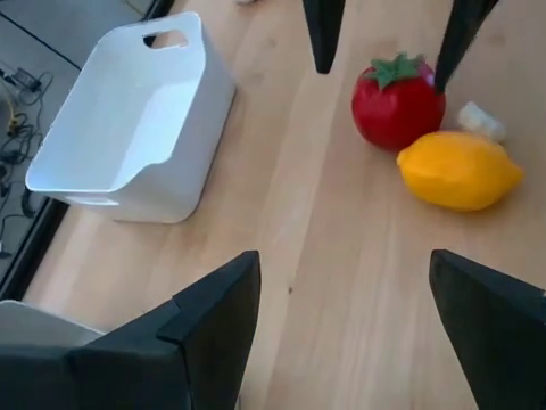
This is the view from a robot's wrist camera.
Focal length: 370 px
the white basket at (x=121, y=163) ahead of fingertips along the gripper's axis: 0.311 metres
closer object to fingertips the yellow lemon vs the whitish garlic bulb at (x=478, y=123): the yellow lemon
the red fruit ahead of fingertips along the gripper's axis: 0.166 metres
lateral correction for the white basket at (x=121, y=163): left
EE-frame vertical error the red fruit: up by 0.034 metres
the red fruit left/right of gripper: right
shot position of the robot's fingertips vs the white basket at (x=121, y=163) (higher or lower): lower
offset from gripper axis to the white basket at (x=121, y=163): left by 0.226 metres; down by 0.039 metres
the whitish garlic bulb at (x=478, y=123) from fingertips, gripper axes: right by 0.106 metres; up by 0.024 metres; forward by 0.164 metres
